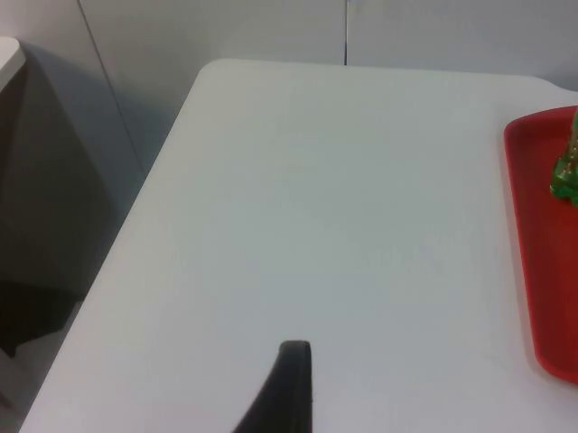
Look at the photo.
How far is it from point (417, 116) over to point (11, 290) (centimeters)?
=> Approximately 123.7 centimeters.
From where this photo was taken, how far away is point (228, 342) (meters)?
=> The depth is 0.524 meters.
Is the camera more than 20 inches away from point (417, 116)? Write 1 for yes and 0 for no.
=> 1
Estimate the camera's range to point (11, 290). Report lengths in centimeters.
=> 149.7 centimeters, roughly.
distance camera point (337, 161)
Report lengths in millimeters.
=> About 682 millimeters.
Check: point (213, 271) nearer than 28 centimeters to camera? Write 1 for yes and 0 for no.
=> 0
